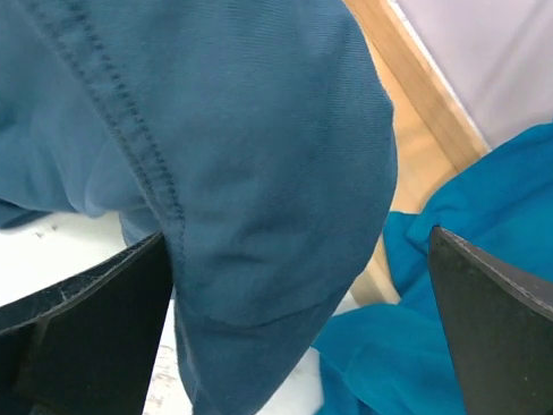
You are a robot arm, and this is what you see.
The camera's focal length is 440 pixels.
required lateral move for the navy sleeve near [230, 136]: left
